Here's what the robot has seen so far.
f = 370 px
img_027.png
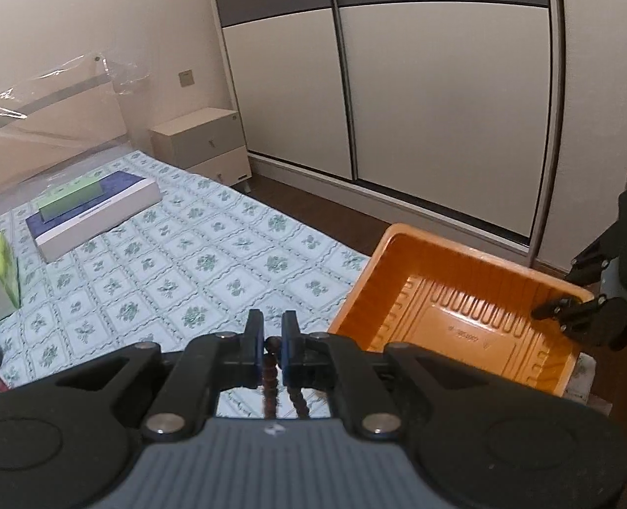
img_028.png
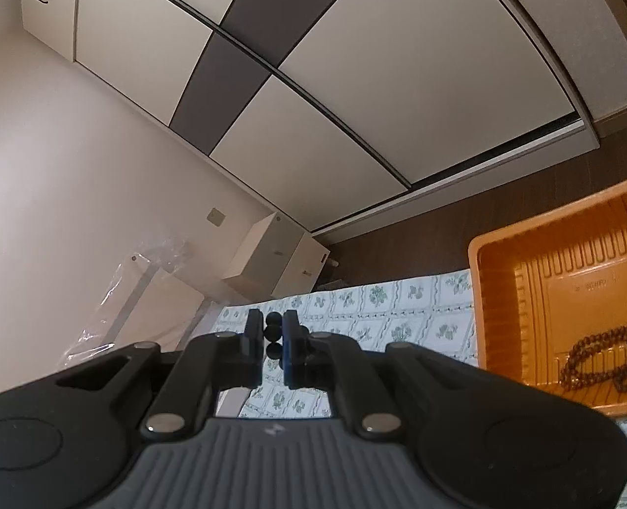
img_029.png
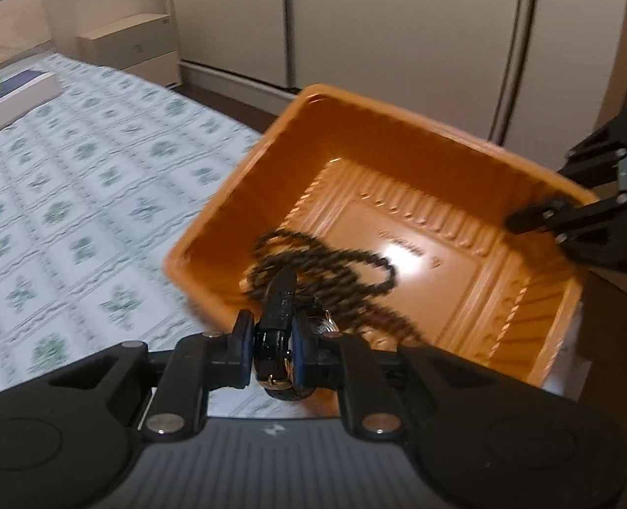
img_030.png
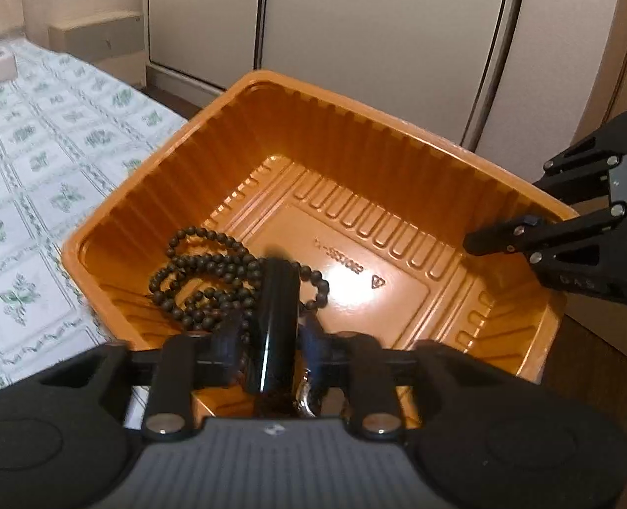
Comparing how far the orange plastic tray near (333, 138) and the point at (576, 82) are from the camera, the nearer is the orange plastic tray near (333, 138).
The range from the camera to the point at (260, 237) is 27.2 centimeters.
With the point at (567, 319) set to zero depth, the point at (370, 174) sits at -73.0 centimeters.
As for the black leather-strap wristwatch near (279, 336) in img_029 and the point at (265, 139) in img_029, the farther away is the point at (265, 139) in img_029.
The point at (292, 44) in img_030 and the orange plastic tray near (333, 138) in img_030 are 117.3 centimeters apart.
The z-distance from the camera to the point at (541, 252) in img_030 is 16.9 centimeters.
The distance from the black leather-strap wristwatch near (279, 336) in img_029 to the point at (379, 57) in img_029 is 126.2 centimeters.
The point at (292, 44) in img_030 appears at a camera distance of 120.9 centimeters.
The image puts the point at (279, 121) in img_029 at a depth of 30.5 centimeters.
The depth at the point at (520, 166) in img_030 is 96.1 centimeters.
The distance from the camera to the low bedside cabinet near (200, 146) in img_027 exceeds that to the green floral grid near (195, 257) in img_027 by 104.9 centimeters.
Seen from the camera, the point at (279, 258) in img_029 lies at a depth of 31.3 centimeters.
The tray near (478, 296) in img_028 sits 40.5 centimeters from the camera.
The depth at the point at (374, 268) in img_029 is 30.0 centimeters.
